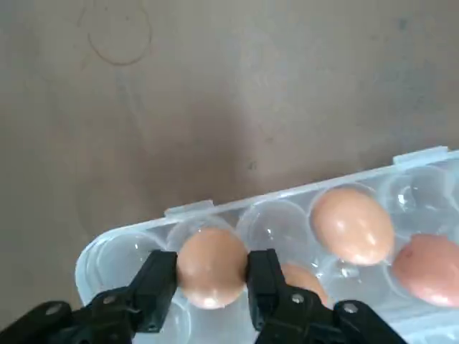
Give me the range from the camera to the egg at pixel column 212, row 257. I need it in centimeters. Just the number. 12.7
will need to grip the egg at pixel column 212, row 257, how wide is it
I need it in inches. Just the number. 1.3
